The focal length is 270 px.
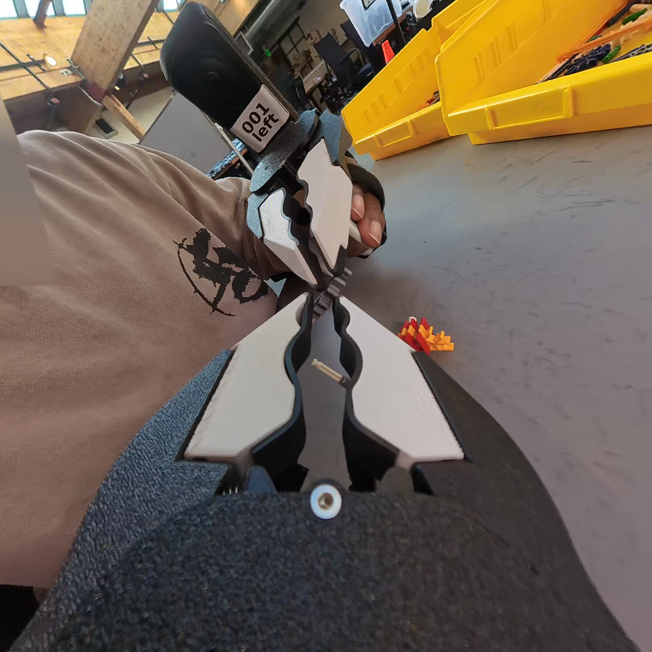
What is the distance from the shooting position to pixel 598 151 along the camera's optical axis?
0.719 ft

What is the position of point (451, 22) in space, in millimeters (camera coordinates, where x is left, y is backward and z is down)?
(-233, -508, -562)

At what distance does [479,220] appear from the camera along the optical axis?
0.252 meters

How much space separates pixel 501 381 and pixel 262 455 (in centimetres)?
14.7

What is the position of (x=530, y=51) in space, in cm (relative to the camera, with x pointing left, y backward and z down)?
(-23.5, -31.5, -31.6)

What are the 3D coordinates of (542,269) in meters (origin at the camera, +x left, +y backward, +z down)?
(-0.146, -0.185, -0.038)

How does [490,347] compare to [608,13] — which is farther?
[608,13]

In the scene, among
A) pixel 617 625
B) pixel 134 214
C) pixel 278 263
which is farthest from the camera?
pixel 278 263

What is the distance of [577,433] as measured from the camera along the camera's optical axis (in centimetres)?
12.4

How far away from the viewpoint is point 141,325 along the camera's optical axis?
266mm

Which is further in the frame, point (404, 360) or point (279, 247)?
point (279, 247)

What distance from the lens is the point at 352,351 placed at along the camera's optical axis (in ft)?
0.327

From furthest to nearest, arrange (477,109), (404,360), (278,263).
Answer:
(278,263) → (477,109) → (404,360)

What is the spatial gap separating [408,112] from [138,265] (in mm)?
568

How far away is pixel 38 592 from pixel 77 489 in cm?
13.0

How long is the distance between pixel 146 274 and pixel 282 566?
1.035 ft

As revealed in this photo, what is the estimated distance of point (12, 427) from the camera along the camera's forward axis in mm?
185

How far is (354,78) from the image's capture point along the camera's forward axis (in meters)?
3.369

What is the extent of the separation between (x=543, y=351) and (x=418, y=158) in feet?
1.258

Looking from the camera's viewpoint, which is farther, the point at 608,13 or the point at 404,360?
the point at 608,13

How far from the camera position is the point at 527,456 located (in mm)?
129

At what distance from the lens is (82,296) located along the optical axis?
0.793ft

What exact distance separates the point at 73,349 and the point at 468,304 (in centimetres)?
31.1
